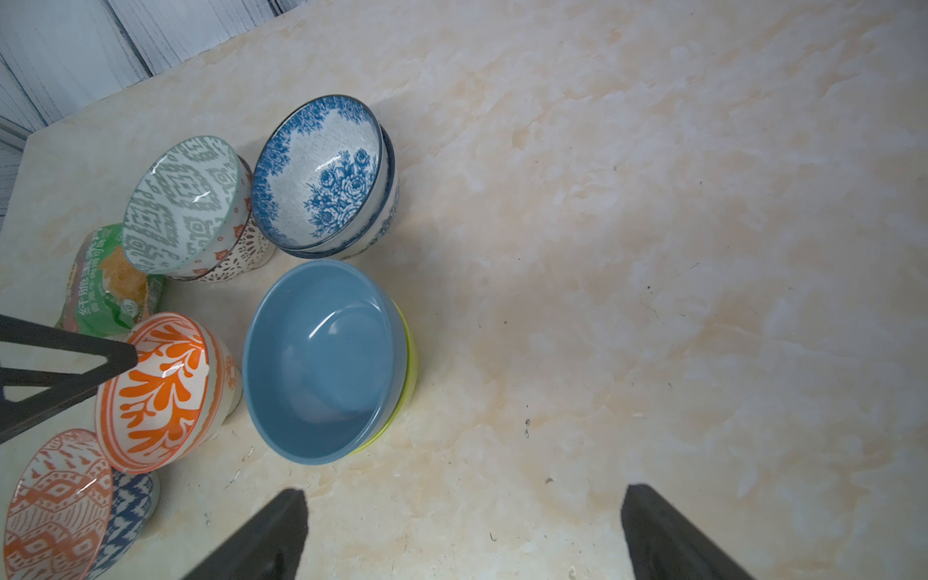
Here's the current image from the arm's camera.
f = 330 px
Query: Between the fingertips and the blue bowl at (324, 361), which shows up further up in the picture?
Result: The blue bowl at (324, 361).
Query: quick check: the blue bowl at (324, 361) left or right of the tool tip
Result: left
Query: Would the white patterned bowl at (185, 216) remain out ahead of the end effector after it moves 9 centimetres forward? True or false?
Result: True.
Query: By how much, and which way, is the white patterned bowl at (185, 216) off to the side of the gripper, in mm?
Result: 249 to the left
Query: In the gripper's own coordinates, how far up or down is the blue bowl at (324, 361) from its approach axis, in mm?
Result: 59 down
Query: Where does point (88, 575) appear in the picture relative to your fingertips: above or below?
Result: Below.
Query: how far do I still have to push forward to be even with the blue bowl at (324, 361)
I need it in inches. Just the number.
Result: 5.3
